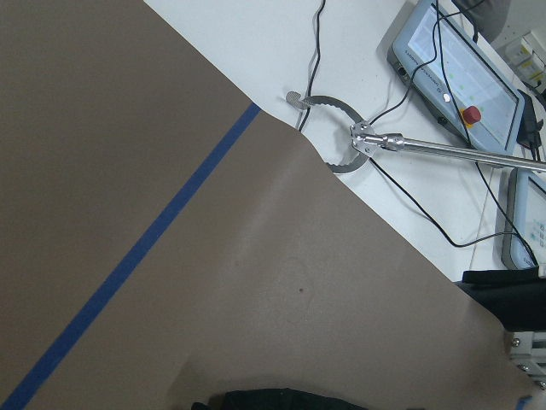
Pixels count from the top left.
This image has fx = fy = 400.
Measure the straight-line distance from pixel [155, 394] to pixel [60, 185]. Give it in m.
approx. 0.15 m
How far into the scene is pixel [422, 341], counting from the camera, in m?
approx. 0.37 m
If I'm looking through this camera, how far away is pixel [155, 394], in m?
approx. 0.25 m
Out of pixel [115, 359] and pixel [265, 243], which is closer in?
pixel [115, 359]
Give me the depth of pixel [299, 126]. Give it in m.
approx. 0.52 m
